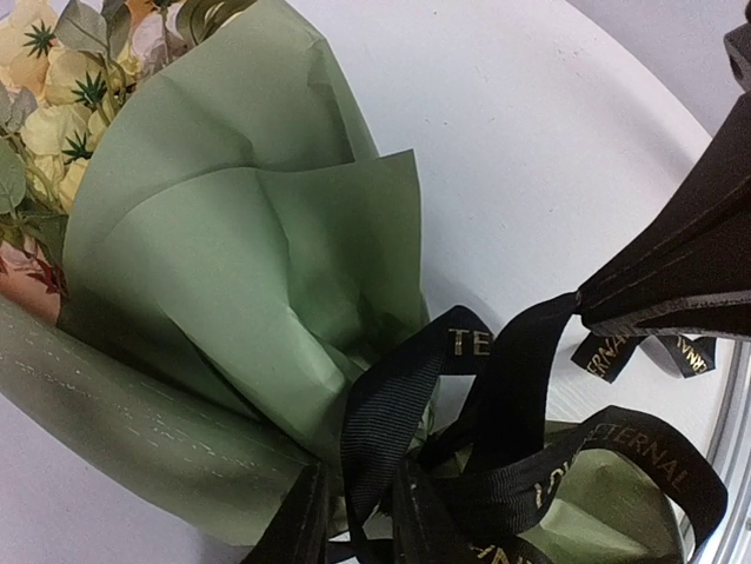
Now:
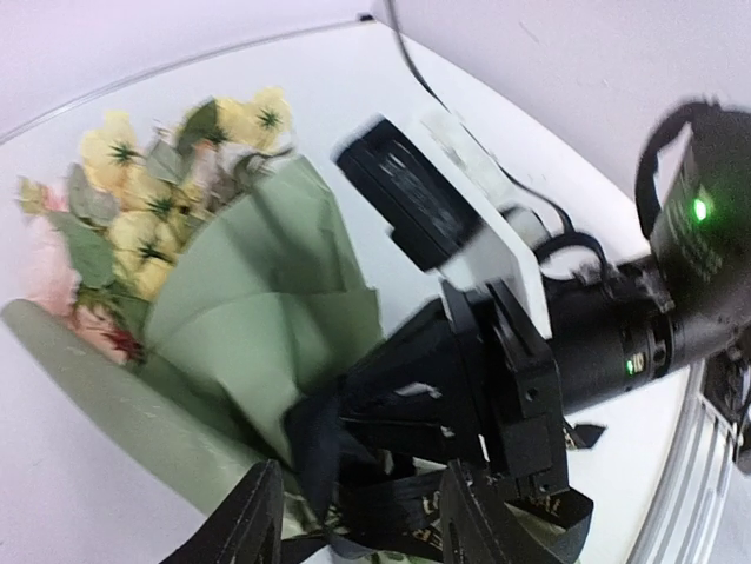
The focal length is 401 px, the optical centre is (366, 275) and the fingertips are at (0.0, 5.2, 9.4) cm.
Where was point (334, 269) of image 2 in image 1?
[335, 135]
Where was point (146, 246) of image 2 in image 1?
[74, 147]
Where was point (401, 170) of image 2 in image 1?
out of view
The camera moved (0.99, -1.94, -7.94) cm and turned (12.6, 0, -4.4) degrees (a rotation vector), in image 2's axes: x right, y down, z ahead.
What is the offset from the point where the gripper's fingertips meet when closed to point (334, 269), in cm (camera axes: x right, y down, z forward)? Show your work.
In image 1: (335, 135)
Lens distortion: too large to triangulate
Estimated depth: about 24.6 cm
Right of the camera = (x - centre x) * depth / focal length = (334 - 366) * 24.6 / 401 = -2.0 cm
Down from the camera = (y - centre y) * depth / focal length = (269 - 275) * 24.6 / 401 = -0.4 cm
From the fingertips = (right, down, depth) - fingertips = (-2.0, -0.4, 24.6) - (0.0, 5.2, 9.4) = (-2.0, -5.6, 15.2) cm
Would closing now pinch that exact spot? no
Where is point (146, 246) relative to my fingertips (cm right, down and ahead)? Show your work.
In image 1: (74, 147)
Lens distortion: too large to triangulate
Estimated depth: about 24.5 cm
Right of the camera: about -15.0 cm
Down from the camera: about -2.0 cm
From the fingertips = (right, down, depth) - fingertips = (-15.0, -2.0, 24.5) - (0.0, 5.2, 9.4) = (-15.0, -7.2, 15.1) cm
Would closing now pinch that exact spot? no
